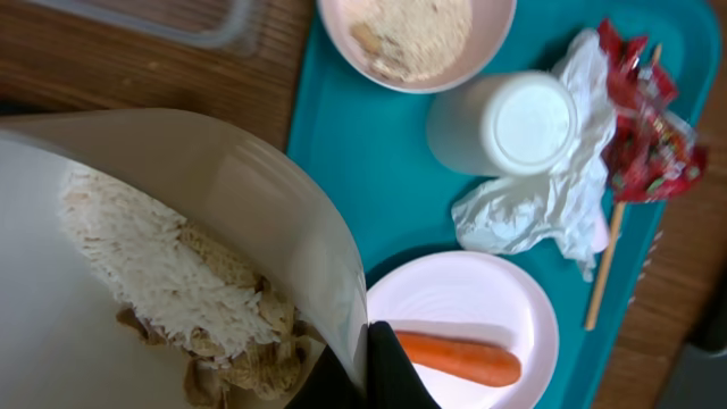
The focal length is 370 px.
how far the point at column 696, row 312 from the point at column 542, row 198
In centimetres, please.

25.1cm.

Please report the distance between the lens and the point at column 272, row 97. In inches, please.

10.5in.

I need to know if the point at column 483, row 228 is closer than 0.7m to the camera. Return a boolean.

True

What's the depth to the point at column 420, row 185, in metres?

0.289m.

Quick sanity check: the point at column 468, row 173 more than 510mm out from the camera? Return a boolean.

False

